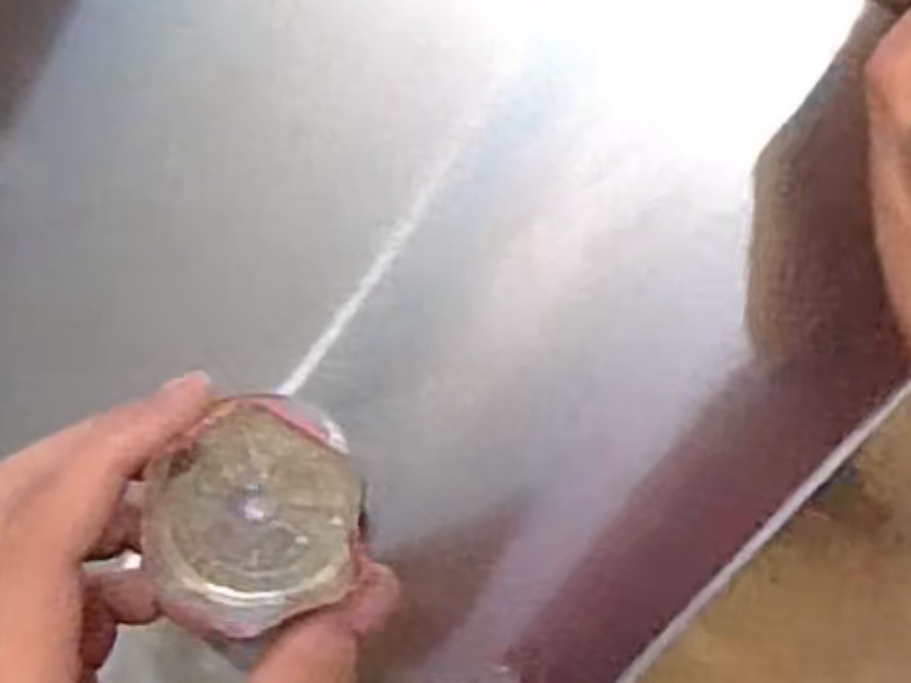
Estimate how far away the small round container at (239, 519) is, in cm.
31.7
